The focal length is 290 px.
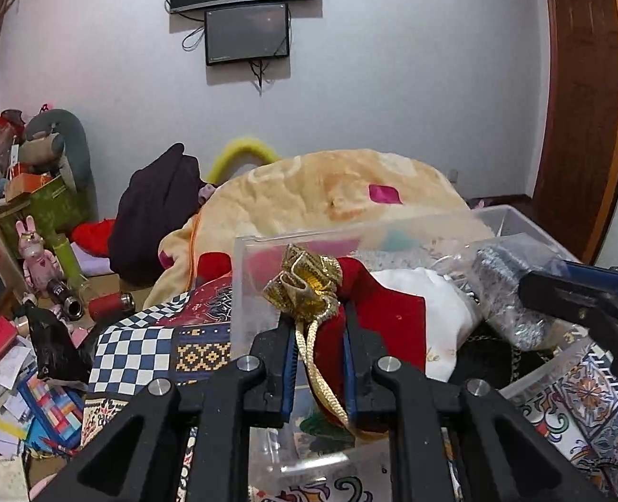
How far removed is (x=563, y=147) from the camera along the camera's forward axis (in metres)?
1.406

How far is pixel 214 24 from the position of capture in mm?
984

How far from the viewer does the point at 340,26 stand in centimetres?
114.1

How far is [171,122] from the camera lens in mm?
1262

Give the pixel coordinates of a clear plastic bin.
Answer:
[245,288]

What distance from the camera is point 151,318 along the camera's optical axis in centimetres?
30.1

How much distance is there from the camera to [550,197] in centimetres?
165.1

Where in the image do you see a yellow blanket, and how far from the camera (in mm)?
[344, 189], 712 mm

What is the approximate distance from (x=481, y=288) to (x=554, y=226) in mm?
2338

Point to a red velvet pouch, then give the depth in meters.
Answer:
(386,313), 0.119 meters

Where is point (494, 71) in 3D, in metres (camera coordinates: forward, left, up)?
(1.344, -1.198, 1.154)

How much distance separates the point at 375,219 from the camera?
60.8 cm

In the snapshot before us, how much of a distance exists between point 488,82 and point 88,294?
2.277m

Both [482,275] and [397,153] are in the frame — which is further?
[397,153]

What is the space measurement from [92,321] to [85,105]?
1251 mm

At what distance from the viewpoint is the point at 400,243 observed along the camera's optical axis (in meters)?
0.231

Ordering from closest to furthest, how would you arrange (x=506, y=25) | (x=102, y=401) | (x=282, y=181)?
(x=102, y=401)
(x=282, y=181)
(x=506, y=25)

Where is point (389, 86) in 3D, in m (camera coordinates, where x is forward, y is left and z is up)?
(1.351, -0.429, 0.880)

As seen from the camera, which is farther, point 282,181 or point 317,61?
point 317,61

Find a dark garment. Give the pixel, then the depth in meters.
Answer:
(154,217), 0.664 meters

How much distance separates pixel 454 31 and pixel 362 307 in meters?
1.875
